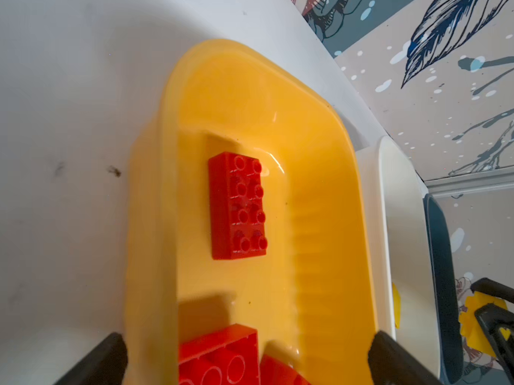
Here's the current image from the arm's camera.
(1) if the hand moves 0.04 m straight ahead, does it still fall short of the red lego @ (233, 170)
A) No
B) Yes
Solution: B) Yes
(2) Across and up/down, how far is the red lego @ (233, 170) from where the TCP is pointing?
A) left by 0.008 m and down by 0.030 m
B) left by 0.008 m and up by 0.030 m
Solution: B) left by 0.008 m and up by 0.030 m
